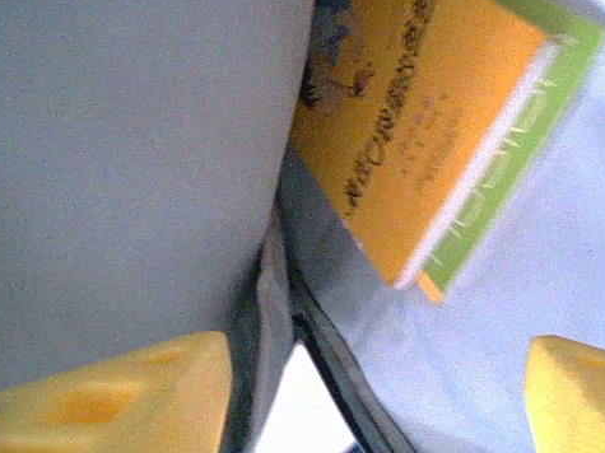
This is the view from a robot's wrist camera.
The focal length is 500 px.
In the tool frame, what's the up/down move from the current aim to the book near (x=426, y=69) (m)? Number only. Positive means up.
+0.012

What forward distance along the gripper's axis separates the fingertips from the book near (x=426, y=69) (m)? Number only.
0.165

What lateral offset do the fingertips have to make up to be aligned with the book near (x=426, y=69) (m)? Number only. Use signs: + is right.
+0.023

